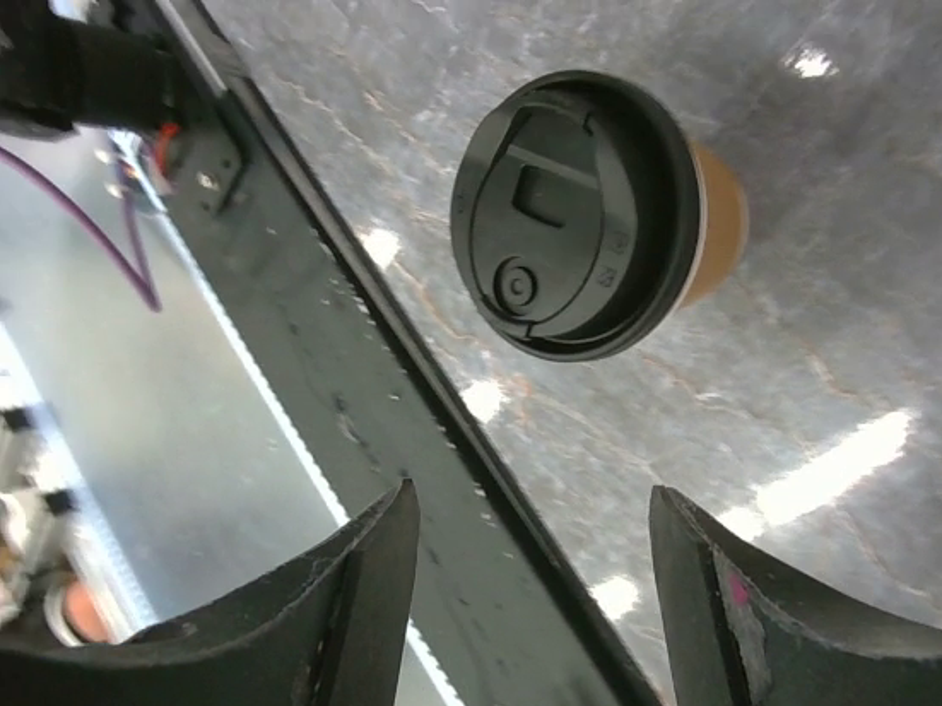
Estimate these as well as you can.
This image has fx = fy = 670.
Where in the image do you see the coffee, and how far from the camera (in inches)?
column 588, row 214, 7.5 inches
